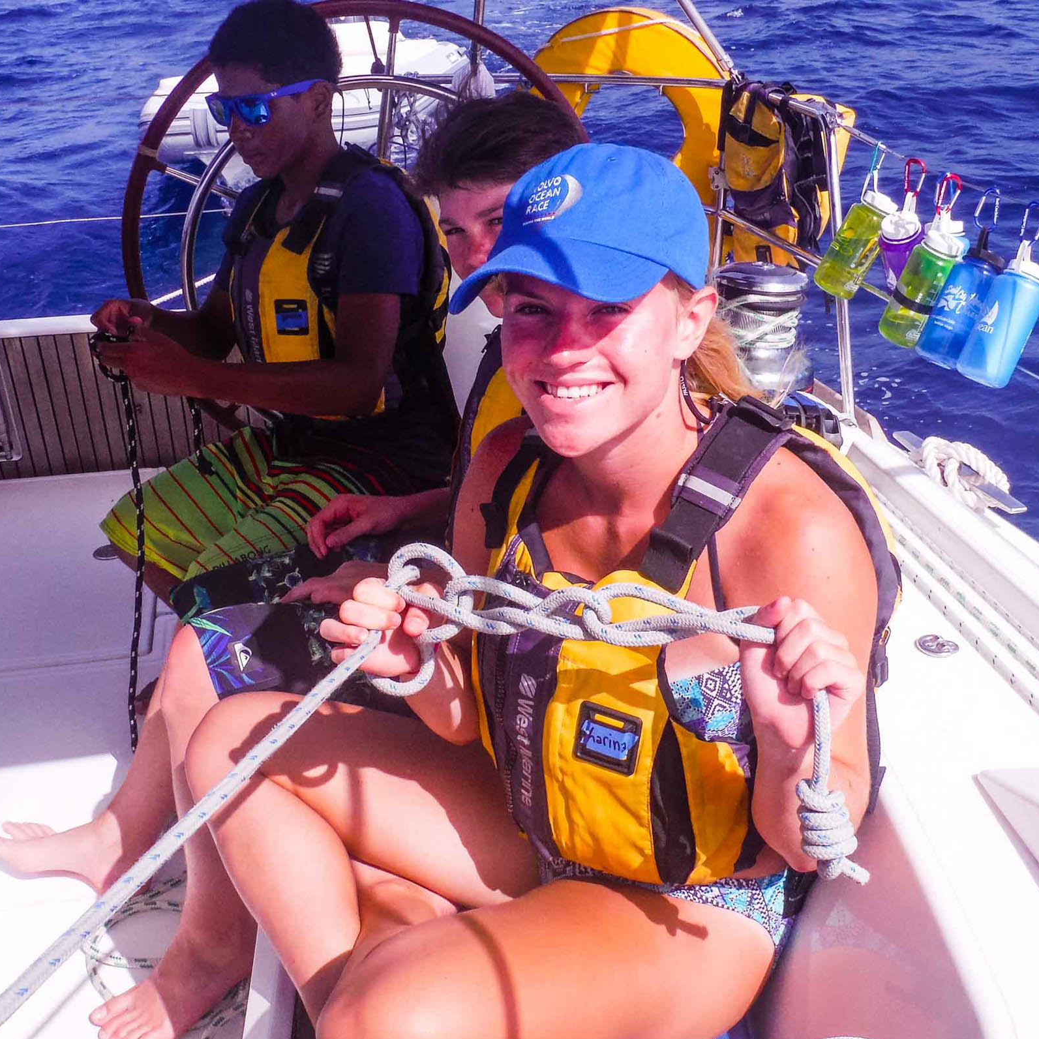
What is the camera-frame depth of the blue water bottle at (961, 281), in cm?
213.5
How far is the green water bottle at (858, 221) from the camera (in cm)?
240.4
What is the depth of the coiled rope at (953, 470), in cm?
218.3
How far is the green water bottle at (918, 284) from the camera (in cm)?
223.2
